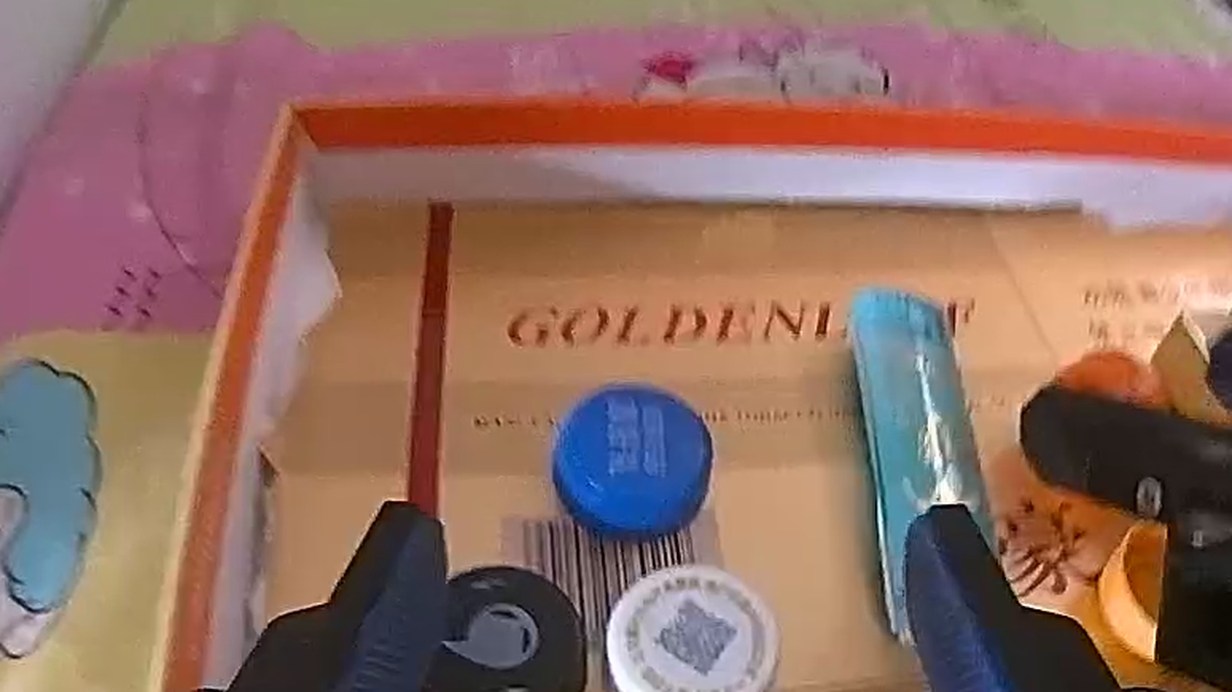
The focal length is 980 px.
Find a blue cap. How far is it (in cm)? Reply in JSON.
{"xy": [632, 460], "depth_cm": 17.9}
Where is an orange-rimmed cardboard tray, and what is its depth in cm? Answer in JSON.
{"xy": [780, 134], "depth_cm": 24.8}
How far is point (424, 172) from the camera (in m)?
0.240
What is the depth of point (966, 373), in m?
0.225
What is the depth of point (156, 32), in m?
0.304
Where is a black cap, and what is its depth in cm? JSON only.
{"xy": [503, 651], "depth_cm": 14.9}
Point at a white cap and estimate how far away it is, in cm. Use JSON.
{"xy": [694, 651], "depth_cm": 15.3}
